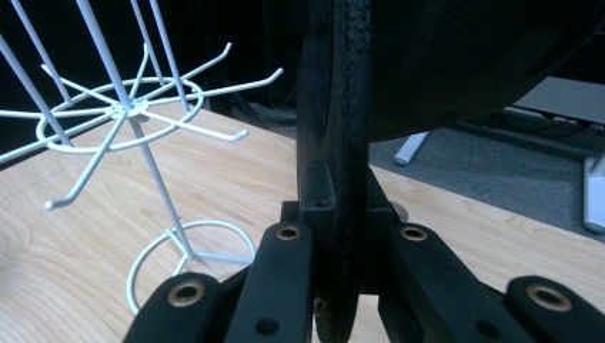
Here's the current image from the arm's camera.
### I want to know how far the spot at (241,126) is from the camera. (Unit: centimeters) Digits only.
59.4

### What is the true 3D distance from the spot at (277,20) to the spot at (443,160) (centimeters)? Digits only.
114.3

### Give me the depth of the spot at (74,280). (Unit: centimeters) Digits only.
33.5

